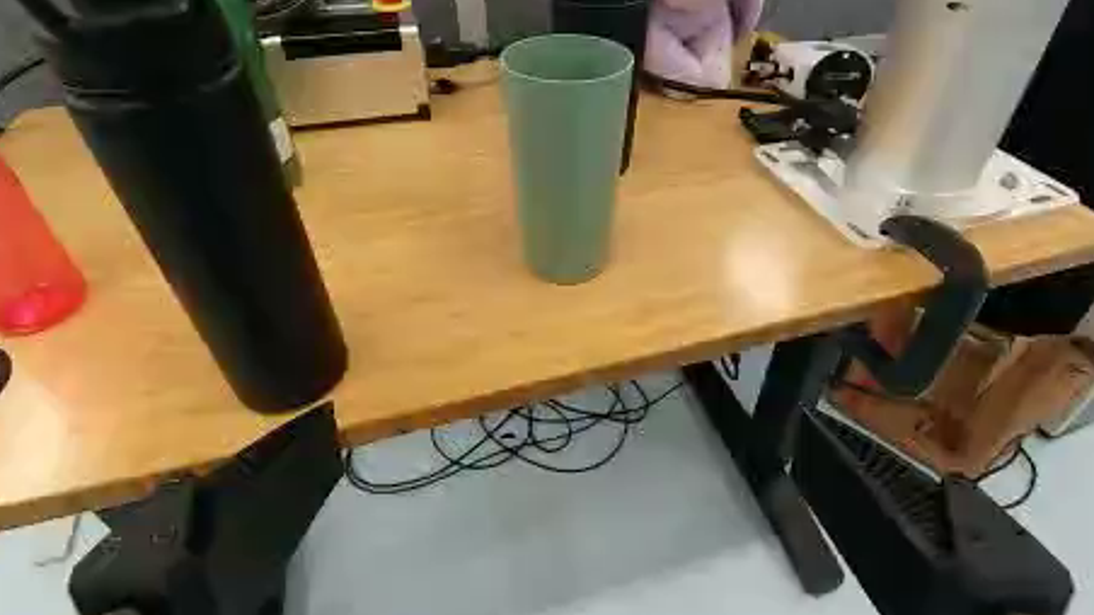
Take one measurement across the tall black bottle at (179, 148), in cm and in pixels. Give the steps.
Physical size ≈ 6.7 cm
Opposite edges: (112, 184), (258, 107)
Size in the image = sqrt((258 - 112)^2 + (184 - 107)^2) = 165 px
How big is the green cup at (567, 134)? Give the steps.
Physical size ≈ 17.8 cm
Opposite edges: (567, 35), (567, 282)
Size in the image = 282 - 35 = 247 px
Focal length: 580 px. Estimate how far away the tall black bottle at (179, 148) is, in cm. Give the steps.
Distance from the camera = focal length * physical size / size in the image = 580 * 6.7 / 165 = 23.6 cm
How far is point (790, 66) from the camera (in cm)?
69.7
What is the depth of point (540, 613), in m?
0.912
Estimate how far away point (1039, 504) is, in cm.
106.1
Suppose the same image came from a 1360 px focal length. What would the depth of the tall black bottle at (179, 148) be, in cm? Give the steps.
Distance from the camera = focal length * physical size / size in the image = 1360 * 6.7 / 165 = 55.2 cm
